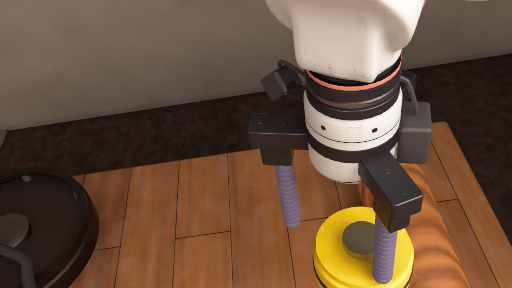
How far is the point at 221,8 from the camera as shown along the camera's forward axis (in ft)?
6.727

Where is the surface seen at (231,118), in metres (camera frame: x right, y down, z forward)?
(-0.113, -0.118, 2.267)

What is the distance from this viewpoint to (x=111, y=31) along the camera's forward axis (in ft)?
6.852

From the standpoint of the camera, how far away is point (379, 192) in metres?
0.324

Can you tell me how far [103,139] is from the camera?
2286 millimetres

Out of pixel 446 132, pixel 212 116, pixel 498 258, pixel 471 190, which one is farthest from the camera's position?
pixel 212 116

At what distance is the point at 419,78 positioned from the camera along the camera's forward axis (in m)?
2.285

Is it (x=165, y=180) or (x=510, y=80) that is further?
(x=510, y=80)

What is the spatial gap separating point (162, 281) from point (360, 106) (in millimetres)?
607

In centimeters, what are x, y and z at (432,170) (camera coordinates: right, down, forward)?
(32.5, 4.9, 90.4)

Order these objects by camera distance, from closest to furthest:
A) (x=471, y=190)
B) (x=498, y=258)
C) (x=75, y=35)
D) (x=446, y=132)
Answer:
(x=498, y=258)
(x=471, y=190)
(x=446, y=132)
(x=75, y=35)

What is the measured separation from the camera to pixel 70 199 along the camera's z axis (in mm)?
928

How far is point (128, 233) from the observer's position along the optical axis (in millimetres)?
897

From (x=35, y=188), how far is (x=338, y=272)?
0.736 m

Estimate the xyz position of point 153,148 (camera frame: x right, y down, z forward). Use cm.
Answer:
(-45.8, 2.0, 219.6)

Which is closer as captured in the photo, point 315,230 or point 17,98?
point 315,230

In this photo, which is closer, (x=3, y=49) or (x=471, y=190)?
(x=471, y=190)

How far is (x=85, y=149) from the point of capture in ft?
7.394

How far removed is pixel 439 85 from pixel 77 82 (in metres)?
1.656

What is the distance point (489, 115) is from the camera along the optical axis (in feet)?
6.752

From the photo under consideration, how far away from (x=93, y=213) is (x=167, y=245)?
0.155 meters

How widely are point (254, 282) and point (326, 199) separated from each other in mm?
204

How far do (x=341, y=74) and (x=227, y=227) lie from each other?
62.0 centimetres
